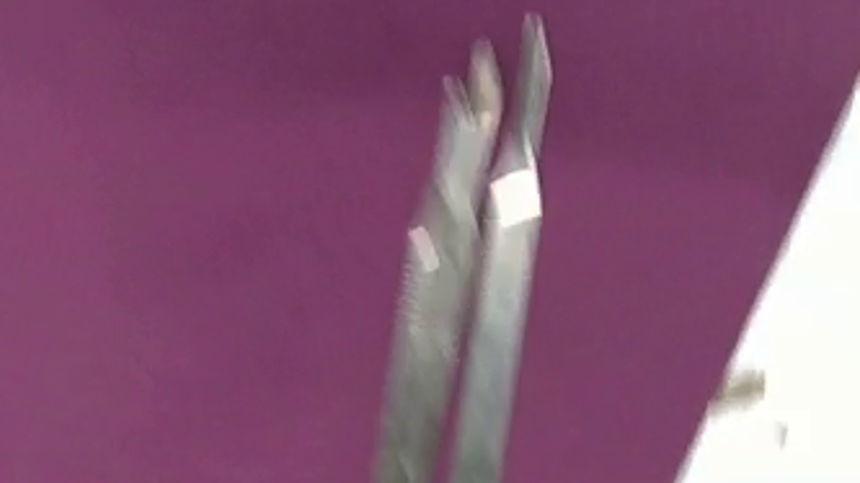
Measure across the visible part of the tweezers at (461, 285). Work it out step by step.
Real size ≈ 2.8 cm
Edge pixels: (404, 276), (531, 296)
Size in pixels = √((531 − 404)² + (296 − 276)²) = 129 px
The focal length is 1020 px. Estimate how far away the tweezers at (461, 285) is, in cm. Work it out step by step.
Distance = focal length × real size / size in pixels = 1020 × 2.8 / 129 = 22.1 cm
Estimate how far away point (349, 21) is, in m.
0.194
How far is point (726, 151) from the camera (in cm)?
19.7
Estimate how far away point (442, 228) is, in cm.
21.7
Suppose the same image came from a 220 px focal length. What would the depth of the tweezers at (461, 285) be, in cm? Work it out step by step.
Distance = focal length × real size / size in pixels = 220 × 2.8 / 129 = 4.8 cm
